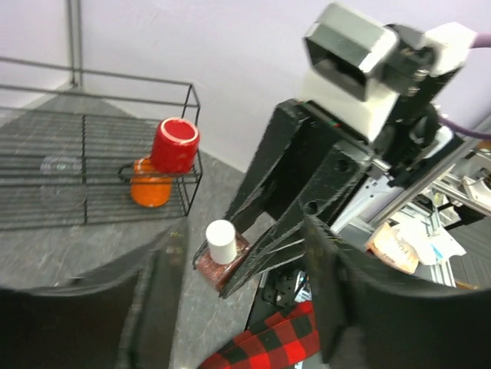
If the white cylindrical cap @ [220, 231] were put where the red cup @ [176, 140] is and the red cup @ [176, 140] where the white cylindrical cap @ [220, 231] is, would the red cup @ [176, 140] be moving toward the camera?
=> yes
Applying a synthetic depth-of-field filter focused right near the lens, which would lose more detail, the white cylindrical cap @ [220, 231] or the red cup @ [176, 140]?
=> the red cup
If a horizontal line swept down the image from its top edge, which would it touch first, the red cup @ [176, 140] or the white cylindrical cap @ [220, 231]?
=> the red cup
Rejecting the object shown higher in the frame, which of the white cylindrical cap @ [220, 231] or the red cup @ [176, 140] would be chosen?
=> the white cylindrical cap
